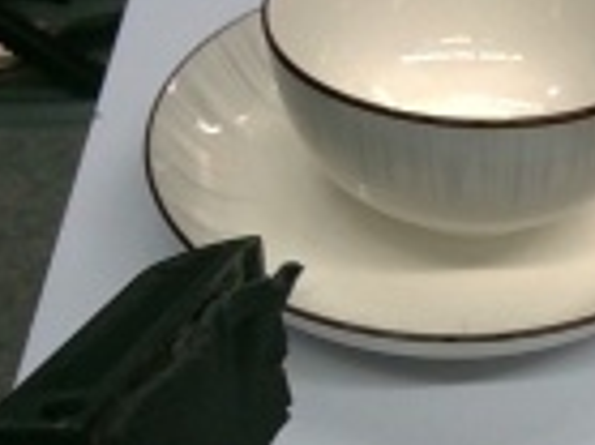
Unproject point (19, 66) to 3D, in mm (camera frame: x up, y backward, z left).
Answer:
(228, -1509, 394)

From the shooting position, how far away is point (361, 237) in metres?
0.283

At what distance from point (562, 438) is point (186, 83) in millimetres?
163

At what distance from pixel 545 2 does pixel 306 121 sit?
104 mm

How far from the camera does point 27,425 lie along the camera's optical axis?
7.0 centimetres

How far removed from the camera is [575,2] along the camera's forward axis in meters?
0.289

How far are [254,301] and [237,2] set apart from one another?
32.6 centimetres

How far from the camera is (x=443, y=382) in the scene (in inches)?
9.73

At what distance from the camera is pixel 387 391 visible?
0.247m

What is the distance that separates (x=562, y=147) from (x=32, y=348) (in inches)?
6.06

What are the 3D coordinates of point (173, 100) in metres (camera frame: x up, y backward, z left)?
(0.037, -0.304, 0.036)

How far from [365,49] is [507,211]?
0.294ft

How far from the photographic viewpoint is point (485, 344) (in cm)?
21.7

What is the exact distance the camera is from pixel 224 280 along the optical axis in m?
0.094

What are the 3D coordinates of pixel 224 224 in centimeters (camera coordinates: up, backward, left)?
(-0.1, -28.5, 2.0)

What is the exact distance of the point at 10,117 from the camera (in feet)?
4.780

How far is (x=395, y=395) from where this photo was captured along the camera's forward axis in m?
0.246

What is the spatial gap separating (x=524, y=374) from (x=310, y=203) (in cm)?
8.9
